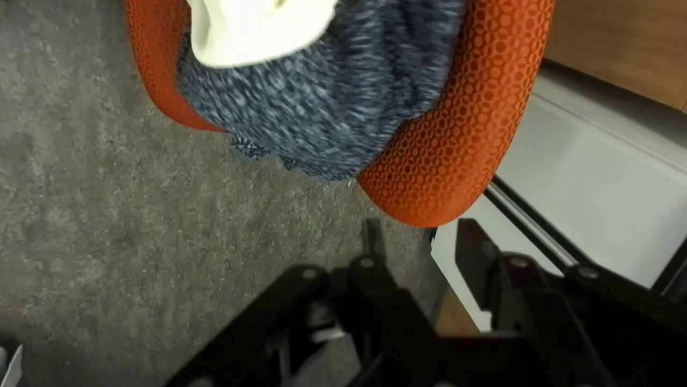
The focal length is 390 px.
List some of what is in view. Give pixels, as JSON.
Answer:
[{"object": "cream cloth", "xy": [257, 32]}]

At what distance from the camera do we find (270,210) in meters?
1.713

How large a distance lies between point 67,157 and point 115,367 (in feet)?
3.843

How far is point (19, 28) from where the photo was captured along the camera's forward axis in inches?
45.13

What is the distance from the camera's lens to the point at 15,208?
55.68 inches

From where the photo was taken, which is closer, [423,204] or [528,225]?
[423,204]

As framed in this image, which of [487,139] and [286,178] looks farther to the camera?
[286,178]

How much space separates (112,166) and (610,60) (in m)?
1.634

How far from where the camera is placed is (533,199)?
49.33 inches

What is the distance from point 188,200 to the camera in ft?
5.214

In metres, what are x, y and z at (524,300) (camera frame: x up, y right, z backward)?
(-0.027, 0.045, -0.100)

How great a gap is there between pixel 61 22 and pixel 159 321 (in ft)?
4.332

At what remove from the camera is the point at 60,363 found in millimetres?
1865

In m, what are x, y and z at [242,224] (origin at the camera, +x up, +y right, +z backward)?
(-0.134, -0.446, -1.716)

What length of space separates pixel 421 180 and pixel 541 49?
0.235 m

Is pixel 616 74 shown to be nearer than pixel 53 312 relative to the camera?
Yes

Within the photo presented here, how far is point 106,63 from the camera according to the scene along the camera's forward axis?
1250 millimetres

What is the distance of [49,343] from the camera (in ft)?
5.864
